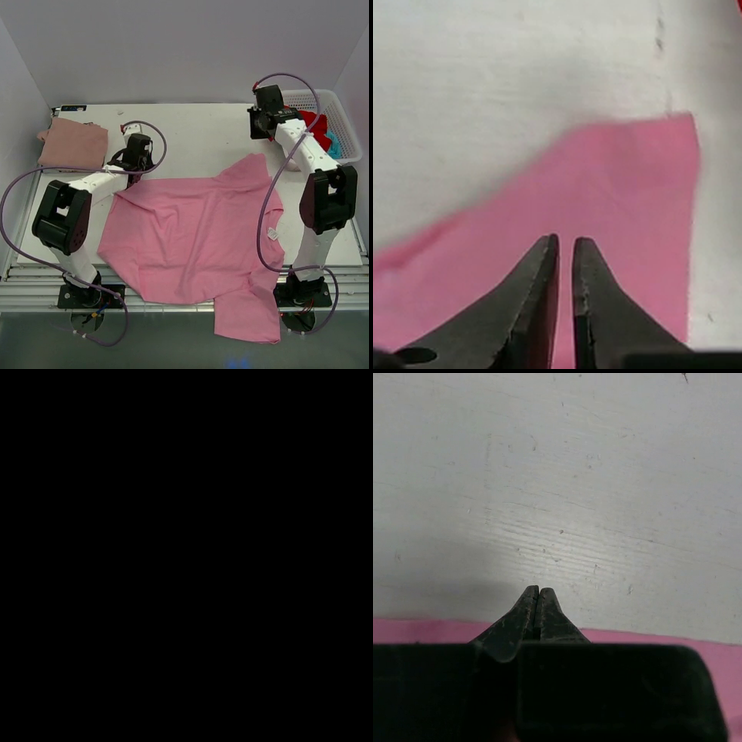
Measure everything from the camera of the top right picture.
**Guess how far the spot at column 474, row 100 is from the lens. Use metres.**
Around 0.286 m.

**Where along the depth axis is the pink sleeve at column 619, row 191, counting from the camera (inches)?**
Close to 11.5 in.

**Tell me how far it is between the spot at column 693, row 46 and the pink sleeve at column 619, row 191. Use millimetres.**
80 mm or so.

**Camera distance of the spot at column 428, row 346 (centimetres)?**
Maybe 8.1 cm.

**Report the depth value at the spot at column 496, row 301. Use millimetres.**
The spot at column 496, row 301 sits about 101 mm away.

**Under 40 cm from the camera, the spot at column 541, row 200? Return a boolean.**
True

